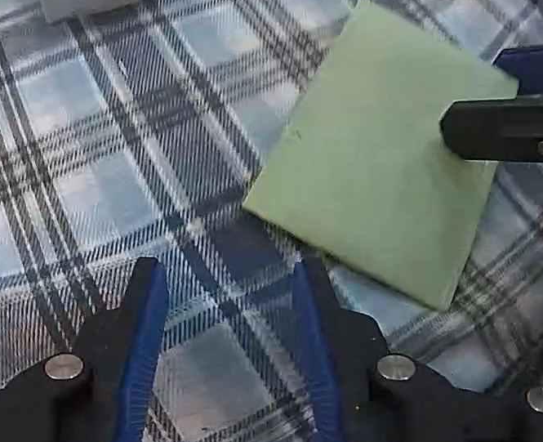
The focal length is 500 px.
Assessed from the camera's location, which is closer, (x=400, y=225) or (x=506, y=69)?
(x=400, y=225)

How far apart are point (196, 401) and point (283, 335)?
1.16 inches

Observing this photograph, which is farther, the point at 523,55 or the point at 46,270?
the point at 523,55

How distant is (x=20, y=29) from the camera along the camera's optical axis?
0.160 m

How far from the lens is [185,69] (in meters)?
0.163

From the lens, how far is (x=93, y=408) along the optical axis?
2.87 inches

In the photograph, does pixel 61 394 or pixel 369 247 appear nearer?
pixel 61 394

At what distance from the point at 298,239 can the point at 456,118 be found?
0.199 feet

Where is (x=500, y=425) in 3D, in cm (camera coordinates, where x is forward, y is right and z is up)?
(7.2, 3.8, -3.5)

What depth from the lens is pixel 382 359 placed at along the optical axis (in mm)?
84

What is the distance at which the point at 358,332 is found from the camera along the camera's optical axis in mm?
95

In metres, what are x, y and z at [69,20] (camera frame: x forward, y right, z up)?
(0.164, -0.075, 0.073)

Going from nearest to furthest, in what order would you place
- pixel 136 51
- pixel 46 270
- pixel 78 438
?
pixel 78 438 → pixel 46 270 → pixel 136 51

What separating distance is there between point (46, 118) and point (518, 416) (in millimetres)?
152

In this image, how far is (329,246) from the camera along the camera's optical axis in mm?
144

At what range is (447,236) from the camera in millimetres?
149

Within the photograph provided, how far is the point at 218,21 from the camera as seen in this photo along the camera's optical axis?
0.173 m

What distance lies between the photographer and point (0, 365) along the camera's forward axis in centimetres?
11.7

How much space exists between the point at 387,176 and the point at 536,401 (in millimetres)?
92

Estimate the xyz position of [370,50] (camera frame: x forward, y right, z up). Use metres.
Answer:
(0.167, 0.036, 0.059)

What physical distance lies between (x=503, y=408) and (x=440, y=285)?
2.81 inches

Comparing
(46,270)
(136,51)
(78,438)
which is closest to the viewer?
(78,438)

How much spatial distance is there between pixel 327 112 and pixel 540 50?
0.089 metres
